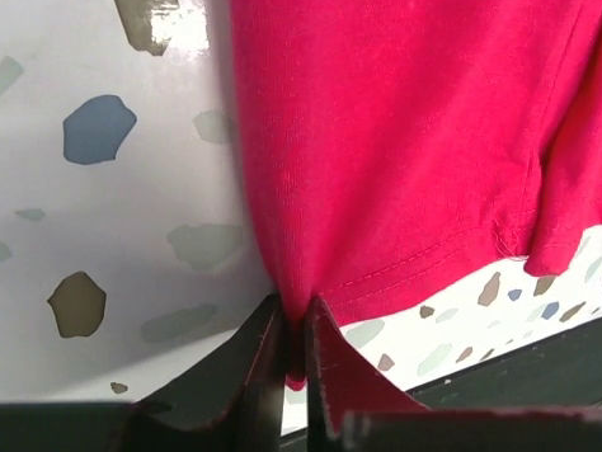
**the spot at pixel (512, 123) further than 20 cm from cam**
No.

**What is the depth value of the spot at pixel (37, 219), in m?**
0.103 m.

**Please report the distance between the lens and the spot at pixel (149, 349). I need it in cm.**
13.8 cm.

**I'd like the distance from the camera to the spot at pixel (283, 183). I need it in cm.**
12.0 cm.

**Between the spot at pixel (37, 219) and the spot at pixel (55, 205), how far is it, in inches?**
0.2 in.

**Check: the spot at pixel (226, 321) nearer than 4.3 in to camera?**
No.

